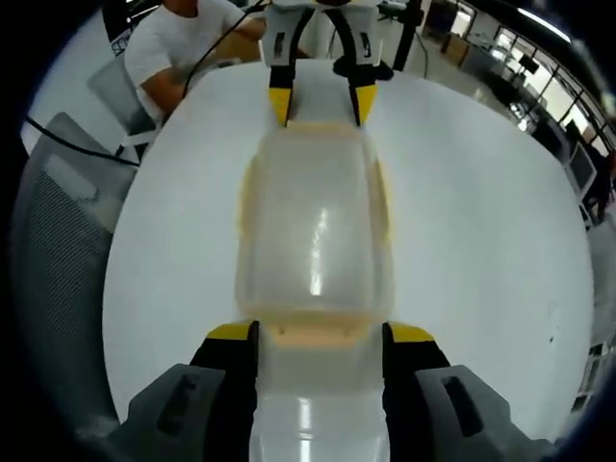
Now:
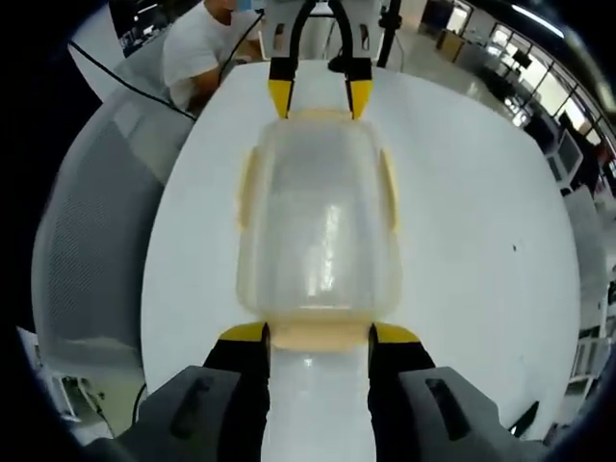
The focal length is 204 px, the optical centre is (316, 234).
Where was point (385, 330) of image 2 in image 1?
on the gripper
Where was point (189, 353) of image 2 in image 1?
out of view
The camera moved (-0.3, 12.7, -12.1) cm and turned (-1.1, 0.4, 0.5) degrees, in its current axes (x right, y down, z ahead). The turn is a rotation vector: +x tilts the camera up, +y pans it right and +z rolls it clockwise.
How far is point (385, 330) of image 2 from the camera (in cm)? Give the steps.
Match in image 1: it moves with the camera, so can't triangulate
Estimated depth ~ 9.4 cm
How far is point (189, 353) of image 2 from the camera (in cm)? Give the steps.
Match in image 1: out of view, so can't triangulate
Estimated depth ~ 17.2 cm
